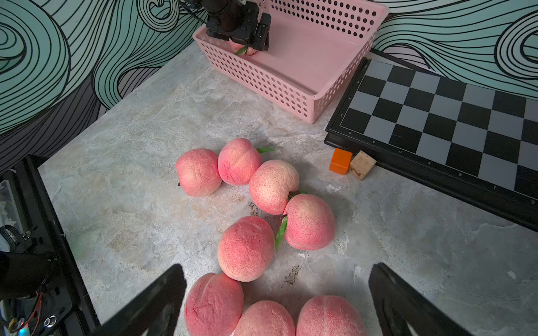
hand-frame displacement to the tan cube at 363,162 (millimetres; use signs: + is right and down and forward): [140, 43, 212]
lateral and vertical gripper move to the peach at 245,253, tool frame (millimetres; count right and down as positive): [-36, 104]
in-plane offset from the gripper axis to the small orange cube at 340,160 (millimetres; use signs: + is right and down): [107, 43]
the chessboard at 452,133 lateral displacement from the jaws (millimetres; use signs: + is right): 272
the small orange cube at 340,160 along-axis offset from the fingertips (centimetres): 22
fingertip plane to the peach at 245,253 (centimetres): 10
